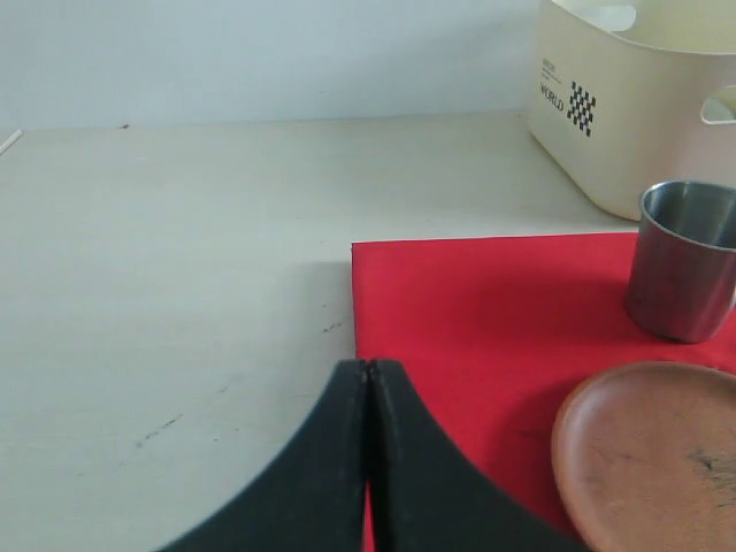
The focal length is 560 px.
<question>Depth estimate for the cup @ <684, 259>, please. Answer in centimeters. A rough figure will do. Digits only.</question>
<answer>31</answer>
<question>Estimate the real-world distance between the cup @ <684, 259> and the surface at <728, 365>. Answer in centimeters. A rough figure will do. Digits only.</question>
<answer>7</answer>
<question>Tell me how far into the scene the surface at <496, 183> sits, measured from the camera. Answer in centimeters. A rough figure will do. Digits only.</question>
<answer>53</answer>
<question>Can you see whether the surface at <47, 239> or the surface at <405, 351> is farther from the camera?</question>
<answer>surface at <47, 239></answer>
